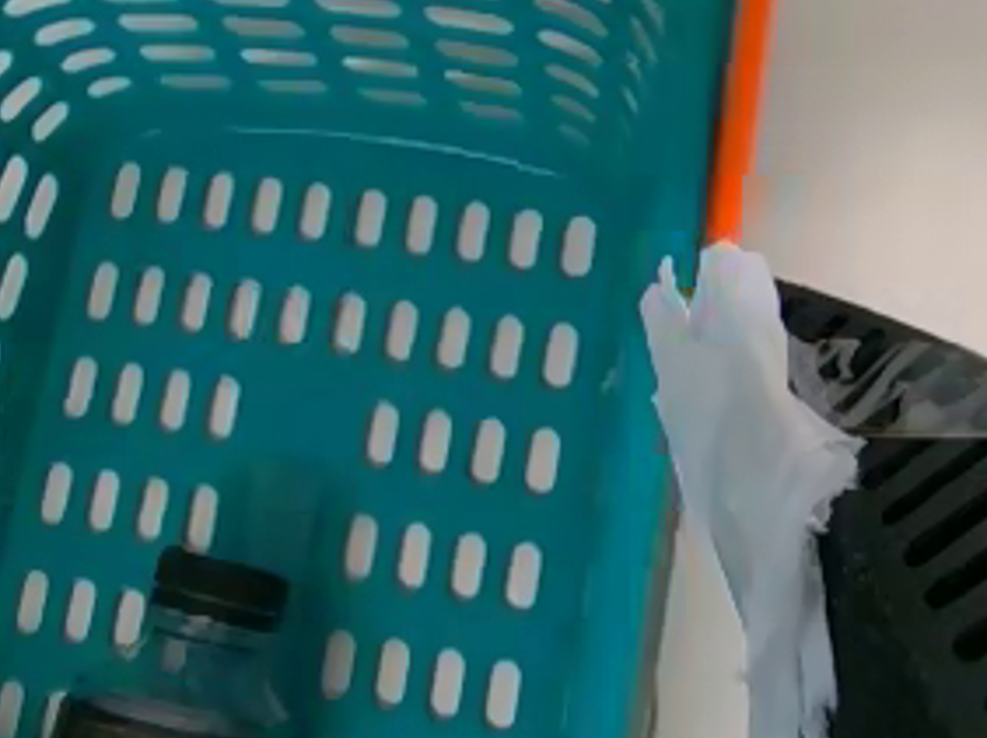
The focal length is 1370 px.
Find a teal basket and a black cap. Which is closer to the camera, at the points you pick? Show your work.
Teal basket: pixel (278, 89), depth ≈ 45.8 cm
Black cap: pixel (201, 585), depth ≈ 40.4 cm
Comparison: 40.4 < 45.8
Answer: black cap
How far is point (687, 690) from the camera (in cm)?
28.5
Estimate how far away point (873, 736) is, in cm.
8.9
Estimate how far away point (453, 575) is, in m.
0.438
